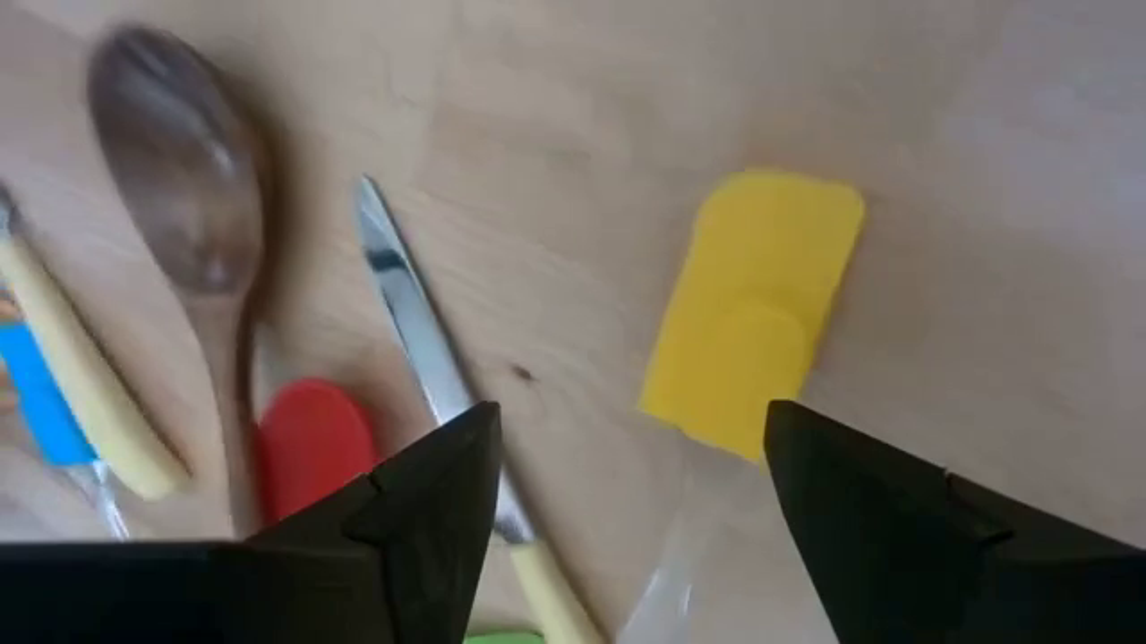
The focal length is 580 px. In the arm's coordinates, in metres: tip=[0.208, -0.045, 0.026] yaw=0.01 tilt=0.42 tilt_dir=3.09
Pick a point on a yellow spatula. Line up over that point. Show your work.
Yellow spatula: pixel (752, 310)
Going straight down, the gripper lands at: (667, 375)
Gap right in the picture ~ 0.016 m
Gap up in the picture ~ 0.017 m
Picture right, in the arm's axes = (cos(yaw), sin(yaw)) = (cos(0.01), sin(0.01)) = (1.000, 0.010)
Picture up, in the arm's axes = (-sin(yaw), cos(yaw)) = (-0.010, 1.000)
Move = gap right * picture right + gap up * picture up = 0.016 * (1.000, 0.010) + 0.017 * (-0.010, 1.000) = (0.016, 0.017) m
New position = tip + move = (0.208, -0.045) + (0.016, 0.017) = (0.224, -0.028) m
Distance to move = sqrt(0.016**2 + 0.017**2) = 0.023 m
Lined up to begin with (within 0.02 m)? 0.023 >= 0.02, so no
